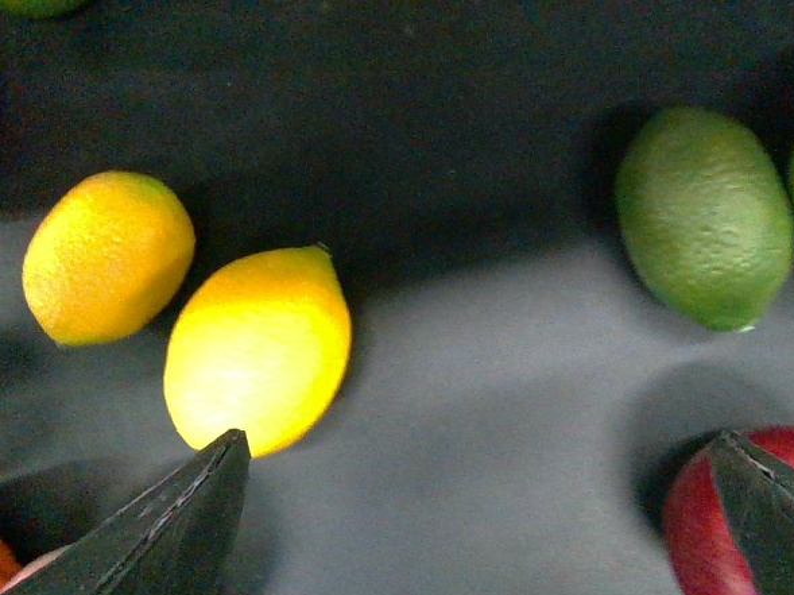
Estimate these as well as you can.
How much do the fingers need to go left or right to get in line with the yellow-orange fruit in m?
left: 0.131
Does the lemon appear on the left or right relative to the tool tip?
left
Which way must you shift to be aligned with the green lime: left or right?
right
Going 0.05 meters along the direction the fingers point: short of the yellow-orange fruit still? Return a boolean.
True
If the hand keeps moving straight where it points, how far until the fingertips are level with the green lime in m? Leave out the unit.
0.101
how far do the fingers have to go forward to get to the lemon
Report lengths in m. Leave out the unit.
0.081
